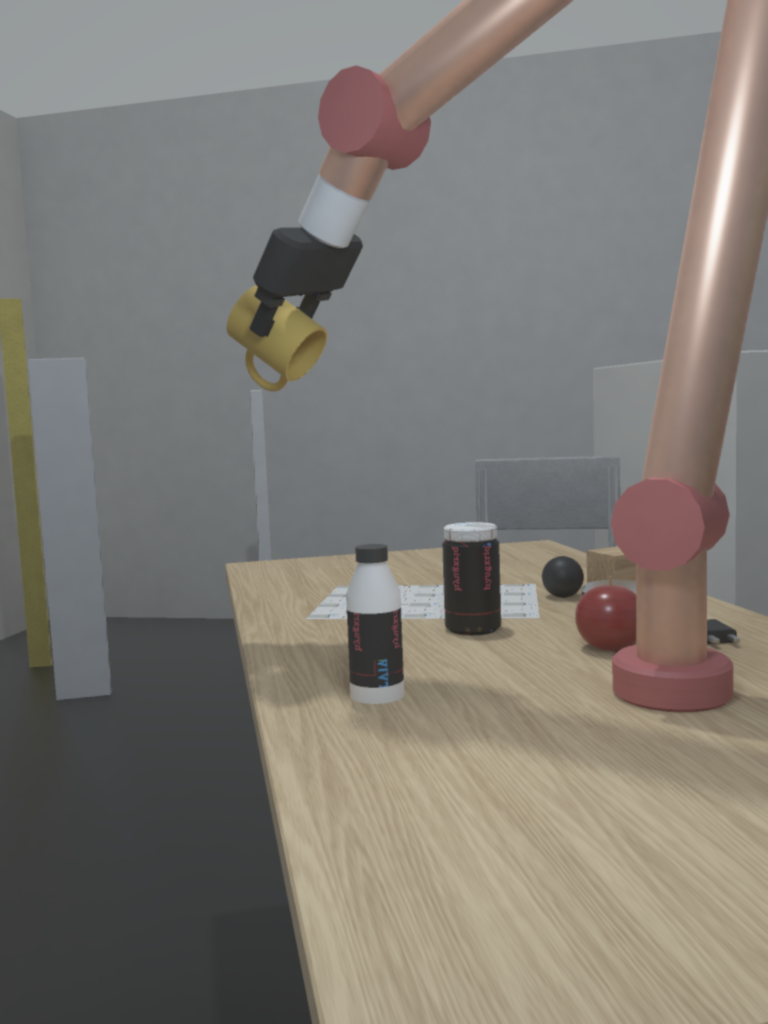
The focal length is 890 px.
**Question:** What's the camera's distance to the mug located at column 277, row 340?
[A] 54.6 cm
[B] 97.3 cm
**Answer:** B

**Question:** Which one is farther, camera-wise: the ball located at column 562, row 576 or the jar located at column 471, row 578?
[A] the jar
[B] the ball
**Answer:** B

**Question:** From where the camera is, is the point at column 205, row 683 the more distant one compared to the bottle located at column 374, row 629?
[A] No
[B] Yes
**Answer:** B

**Question:** Find the depth of the point at column 690, row 661.
[A] 38.1 cm
[B] 77.1 cm
**Answer:** B

**Question:** Which of these two is further from the camera: the point at column 592, row 322, the point at column 310, row 196?
[A] the point at column 310, row 196
[B] the point at column 592, row 322
**Answer:** B

**Question:** The jar located at column 471, row 578 is how far from the mug located at column 277, row 340?
[A] 16.3 cm
[B] 34.4 cm
**Answer:** B

